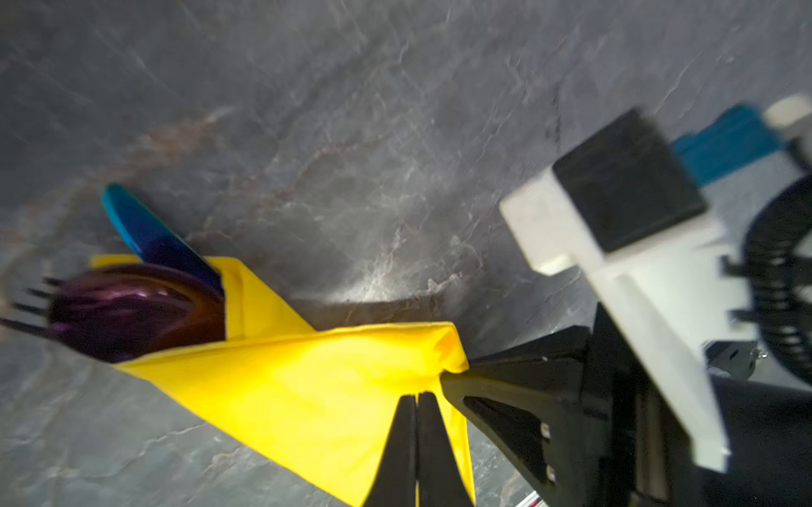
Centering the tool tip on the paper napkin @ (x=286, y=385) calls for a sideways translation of 2 in to the left.
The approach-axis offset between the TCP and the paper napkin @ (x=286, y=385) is 1 in.
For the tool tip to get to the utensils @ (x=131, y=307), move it 4 in to the left, 1 in up and 1 in forward.
